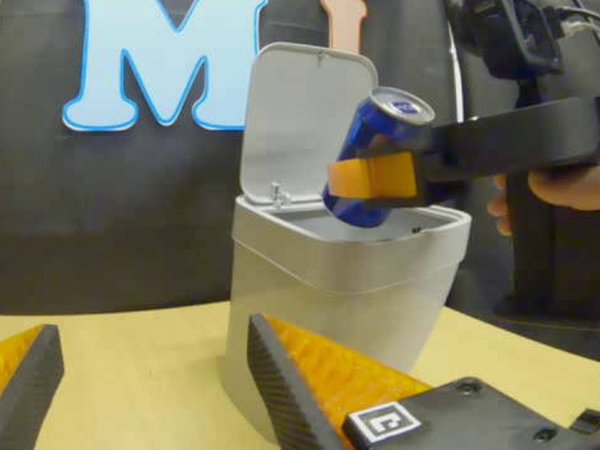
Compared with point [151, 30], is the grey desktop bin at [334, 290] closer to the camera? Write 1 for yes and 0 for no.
1
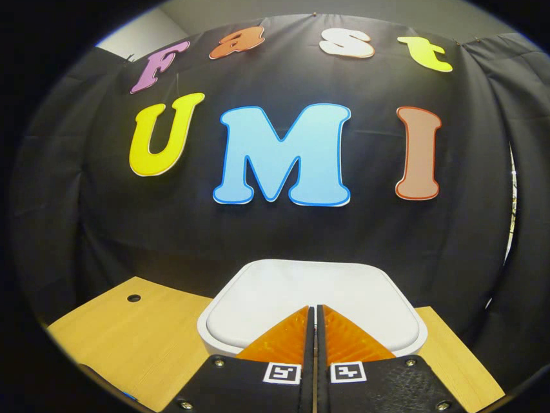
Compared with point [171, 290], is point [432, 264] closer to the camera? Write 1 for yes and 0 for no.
1
